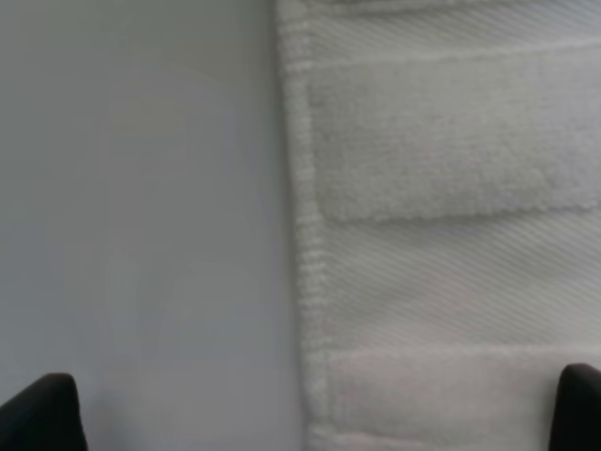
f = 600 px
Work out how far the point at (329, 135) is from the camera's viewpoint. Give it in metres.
About 0.113 metres.
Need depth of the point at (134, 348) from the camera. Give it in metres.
About 0.128 metres.
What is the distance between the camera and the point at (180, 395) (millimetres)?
About 131 millimetres.
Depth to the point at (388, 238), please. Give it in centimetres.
About 11.8 centimetres.
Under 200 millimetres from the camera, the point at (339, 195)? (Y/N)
Y.
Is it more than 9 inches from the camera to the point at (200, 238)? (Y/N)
N.
